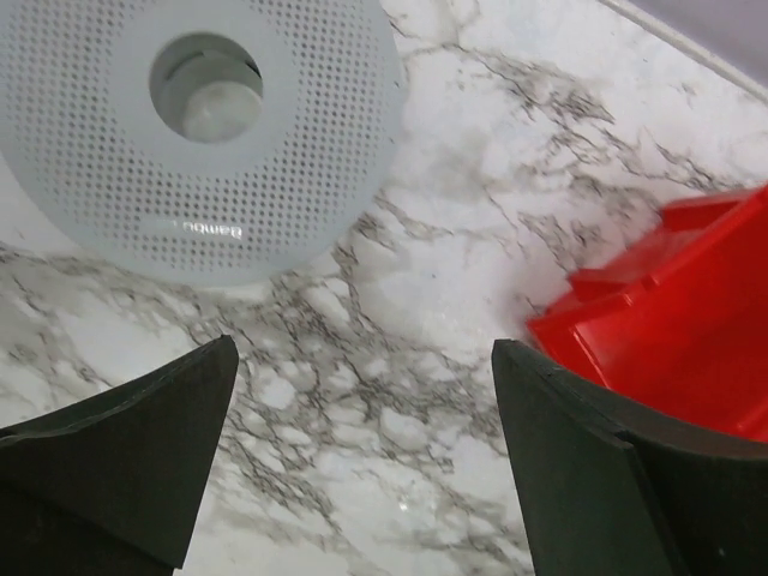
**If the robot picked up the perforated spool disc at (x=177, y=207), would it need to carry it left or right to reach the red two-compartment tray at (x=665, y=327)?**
right

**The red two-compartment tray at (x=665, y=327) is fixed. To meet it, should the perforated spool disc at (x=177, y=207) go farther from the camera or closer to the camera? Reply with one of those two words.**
farther

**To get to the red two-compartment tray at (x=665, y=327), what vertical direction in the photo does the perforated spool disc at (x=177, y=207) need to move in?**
down

